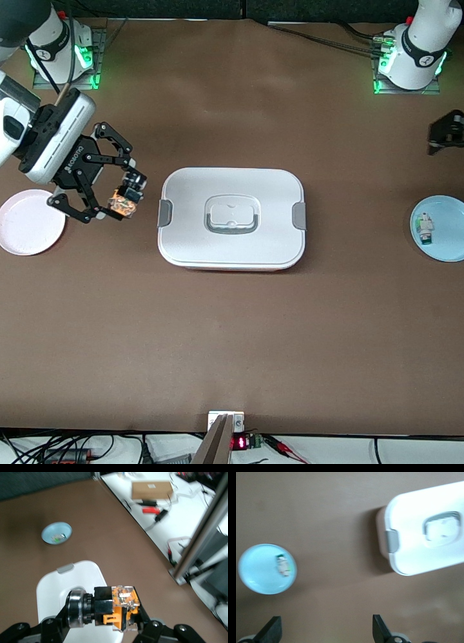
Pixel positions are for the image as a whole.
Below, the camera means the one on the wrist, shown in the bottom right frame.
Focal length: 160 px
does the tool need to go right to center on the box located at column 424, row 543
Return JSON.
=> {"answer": true}
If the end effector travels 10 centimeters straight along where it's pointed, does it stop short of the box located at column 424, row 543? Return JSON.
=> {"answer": true}
